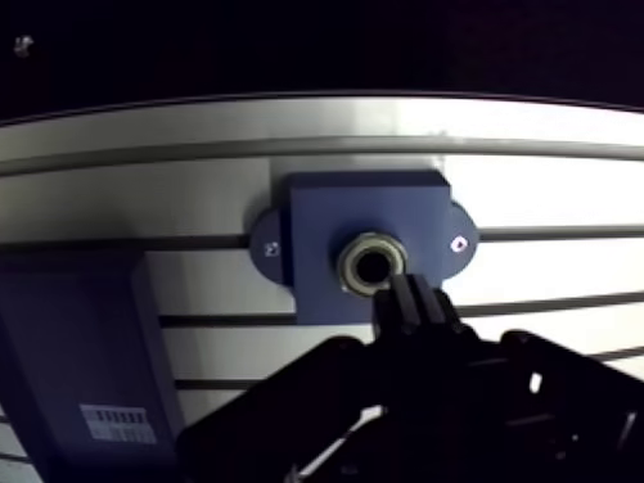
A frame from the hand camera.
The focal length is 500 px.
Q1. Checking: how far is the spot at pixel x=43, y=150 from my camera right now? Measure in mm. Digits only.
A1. 230

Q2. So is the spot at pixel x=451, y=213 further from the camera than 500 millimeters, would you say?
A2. No.

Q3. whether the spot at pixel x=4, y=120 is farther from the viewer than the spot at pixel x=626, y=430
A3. Yes.

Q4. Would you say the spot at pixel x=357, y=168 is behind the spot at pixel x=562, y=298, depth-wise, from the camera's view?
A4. No.

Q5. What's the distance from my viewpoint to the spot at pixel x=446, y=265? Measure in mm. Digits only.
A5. 256

